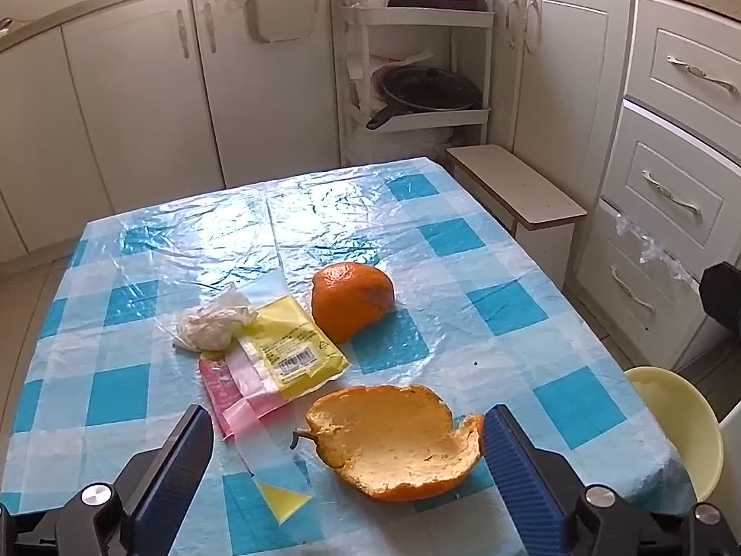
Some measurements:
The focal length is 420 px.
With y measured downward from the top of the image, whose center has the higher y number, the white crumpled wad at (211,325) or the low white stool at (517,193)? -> the white crumpled wad
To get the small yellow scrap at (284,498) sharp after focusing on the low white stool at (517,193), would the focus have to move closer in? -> yes
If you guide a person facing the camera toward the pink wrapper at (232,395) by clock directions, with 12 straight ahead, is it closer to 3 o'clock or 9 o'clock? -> 3 o'clock
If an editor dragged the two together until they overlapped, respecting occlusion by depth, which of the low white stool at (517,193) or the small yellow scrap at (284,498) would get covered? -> the low white stool
